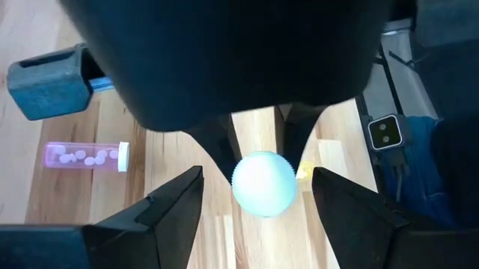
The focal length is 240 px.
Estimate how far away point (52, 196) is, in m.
0.203
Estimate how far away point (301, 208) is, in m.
0.295
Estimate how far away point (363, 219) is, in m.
0.072
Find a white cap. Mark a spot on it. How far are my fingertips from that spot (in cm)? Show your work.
Where the fingertips would meet: pixel (263, 178), depth ~ 11.0 cm
White cap: pixel (123, 148), depth ~ 21.5 cm
Forward = object depth - fingertip depth = 21.5 - 11.0 = 10.5 cm
Right of the fingertips ~ -11.5 cm
Down from the fingertips ~ -0.9 cm
Distance = sqrt(forward**2 + right**2 + down**2) = sqrt(10.5**2 + (-11.5)**2 + (-0.9)**2) = 15.6 cm
